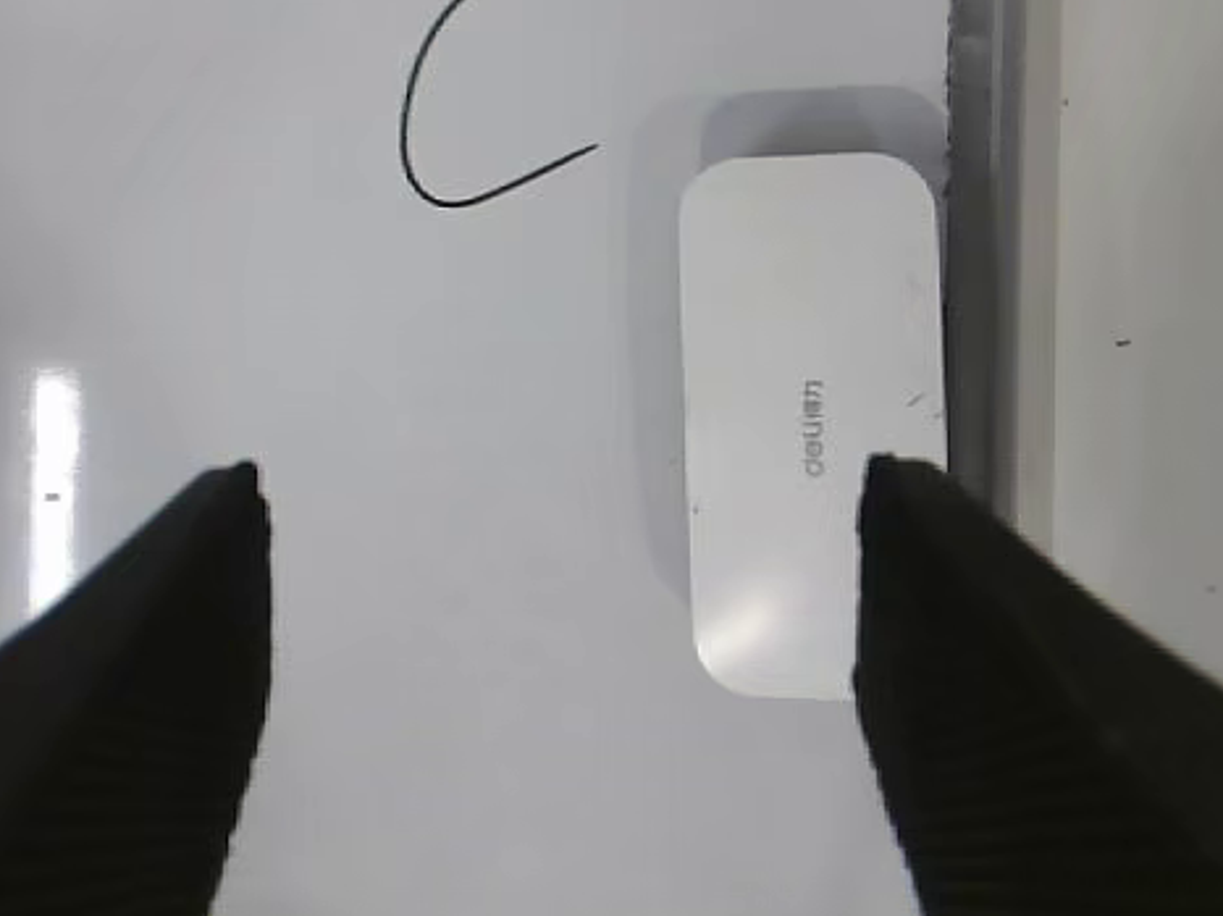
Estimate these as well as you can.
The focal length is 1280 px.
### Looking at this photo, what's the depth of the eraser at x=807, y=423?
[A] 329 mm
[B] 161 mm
[A] 329 mm

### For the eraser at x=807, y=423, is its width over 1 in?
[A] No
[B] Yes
[B] Yes

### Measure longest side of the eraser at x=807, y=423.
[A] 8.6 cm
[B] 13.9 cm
[B] 13.9 cm

